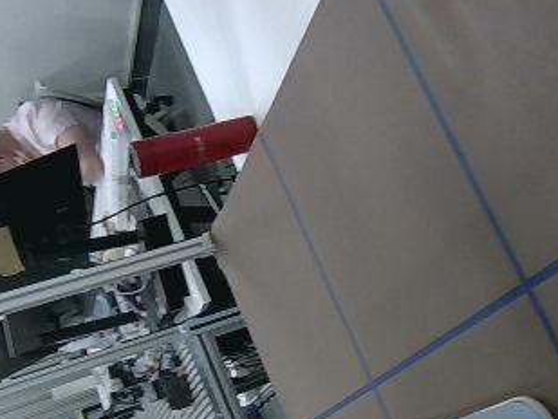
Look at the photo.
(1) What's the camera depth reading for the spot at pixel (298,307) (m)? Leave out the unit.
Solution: 1.27
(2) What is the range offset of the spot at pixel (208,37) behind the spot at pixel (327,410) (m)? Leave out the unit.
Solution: 0.33
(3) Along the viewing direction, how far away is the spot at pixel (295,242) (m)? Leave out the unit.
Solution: 1.21
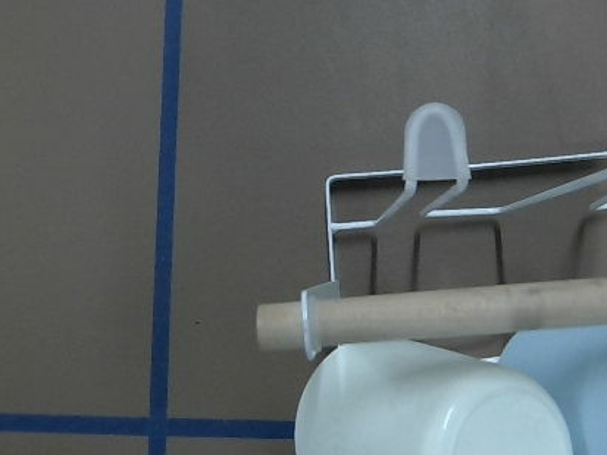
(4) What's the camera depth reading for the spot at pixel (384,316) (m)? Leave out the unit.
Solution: 0.20
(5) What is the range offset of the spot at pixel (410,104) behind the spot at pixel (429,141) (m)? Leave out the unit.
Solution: 0.16
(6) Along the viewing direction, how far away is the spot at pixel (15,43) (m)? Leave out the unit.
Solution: 0.40
